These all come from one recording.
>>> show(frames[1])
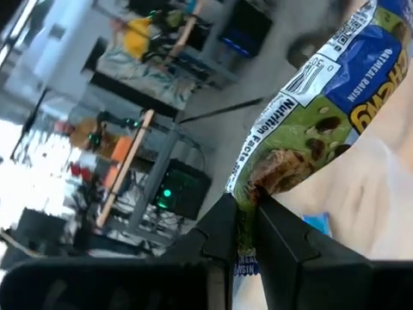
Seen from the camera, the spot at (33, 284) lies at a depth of 0.036m.
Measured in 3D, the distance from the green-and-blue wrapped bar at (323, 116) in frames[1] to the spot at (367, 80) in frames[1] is 0.023m.
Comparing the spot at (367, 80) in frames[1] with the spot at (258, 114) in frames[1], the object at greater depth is the spot at (258, 114) in frames[1].
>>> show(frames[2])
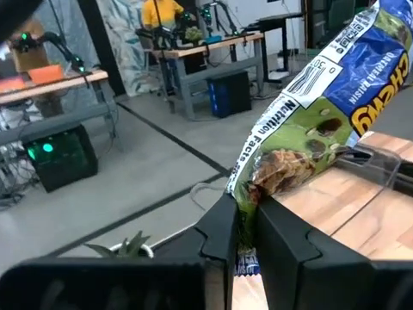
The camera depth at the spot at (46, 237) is 1.865m.
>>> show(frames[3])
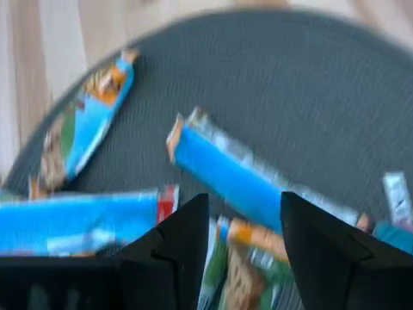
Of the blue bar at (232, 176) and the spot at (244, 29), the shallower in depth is the blue bar at (232, 176).
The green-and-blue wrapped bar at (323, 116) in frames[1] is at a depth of 0.096m.
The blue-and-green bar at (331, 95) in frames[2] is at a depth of 0.101m.
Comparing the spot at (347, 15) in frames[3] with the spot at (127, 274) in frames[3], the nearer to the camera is the spot at (127, 274) in frames[3].
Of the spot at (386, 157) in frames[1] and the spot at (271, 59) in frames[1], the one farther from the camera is the spot at (271, 59) in frames[1].
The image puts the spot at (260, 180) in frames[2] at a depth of 0.095m.
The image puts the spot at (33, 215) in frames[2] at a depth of 2.123m.
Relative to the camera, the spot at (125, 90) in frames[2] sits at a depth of 4.587m.
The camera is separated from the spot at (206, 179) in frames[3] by 0.183m.
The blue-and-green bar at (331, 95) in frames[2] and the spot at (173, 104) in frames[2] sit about 3.790m from each other.
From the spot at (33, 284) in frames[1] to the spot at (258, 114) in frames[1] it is 2.494m.
